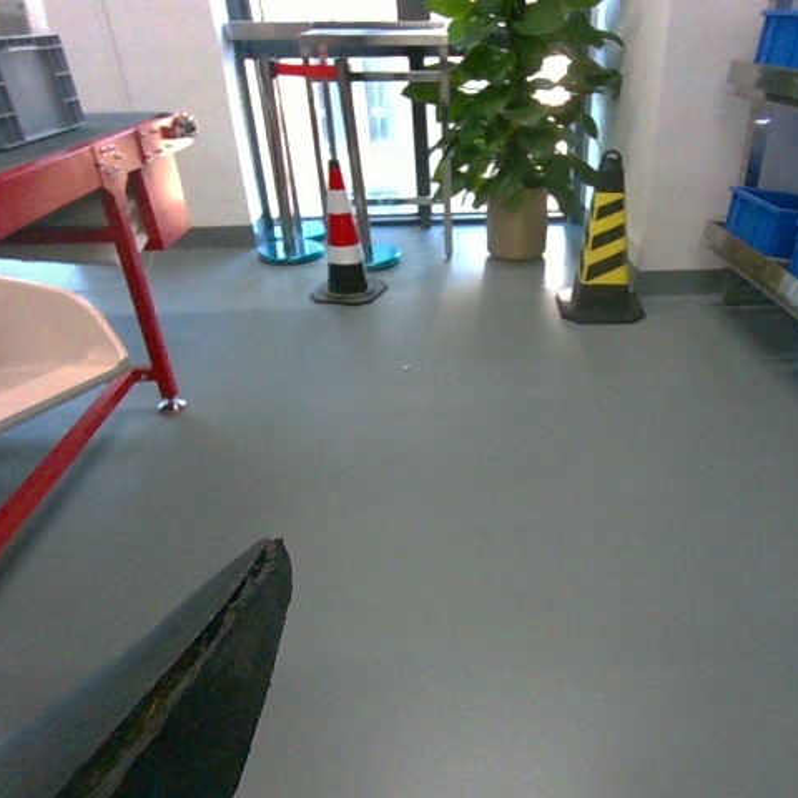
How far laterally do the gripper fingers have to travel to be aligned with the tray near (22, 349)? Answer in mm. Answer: 217 millimetres left.
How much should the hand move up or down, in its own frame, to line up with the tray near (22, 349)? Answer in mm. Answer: You'd move 49 millimetres down.
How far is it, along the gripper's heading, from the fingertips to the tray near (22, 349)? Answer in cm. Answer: Close to 17.8 centimetres.
